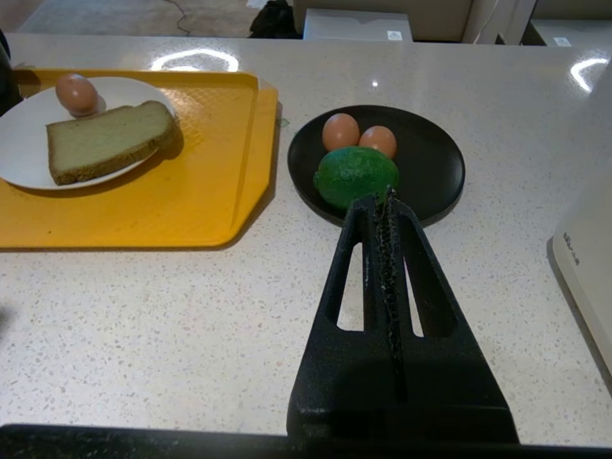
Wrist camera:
### Estimate depth: the spot at pixel (220,240). Give it in cm.
41 centimetres.

### Tell me how far into the scene the spot at pixel (413,87) sits, measured from the camera. Give it in cm.
58 centimetres.

### Now determine: the spot at pixel (575,78) or the spot at pixel (436,200), which is farther from the camera?
The spot at pixel (575,78).

